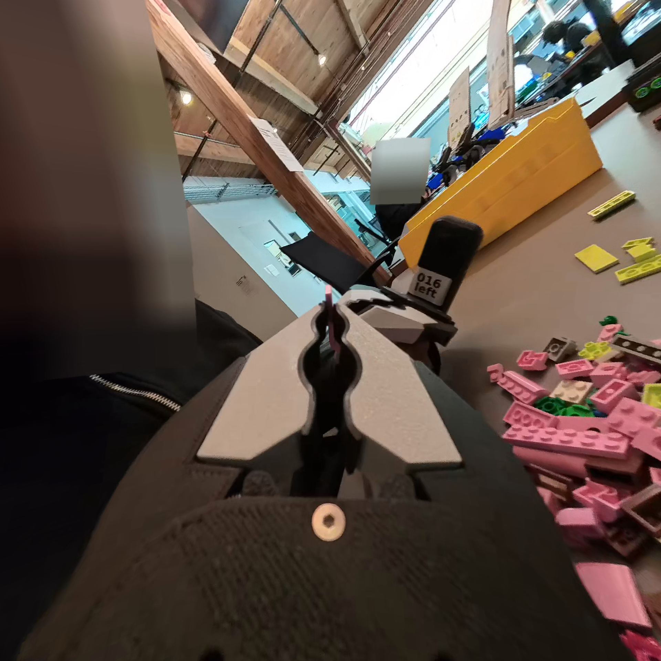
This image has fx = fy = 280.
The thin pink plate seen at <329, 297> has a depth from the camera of 13.2 cm.
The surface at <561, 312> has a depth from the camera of 22.6 cm.
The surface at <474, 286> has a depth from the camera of 38.3 cm.
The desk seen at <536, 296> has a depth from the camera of 26.5 cm.
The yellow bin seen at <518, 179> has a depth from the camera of 40.6 cm.
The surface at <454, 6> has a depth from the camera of 455.7 cm.
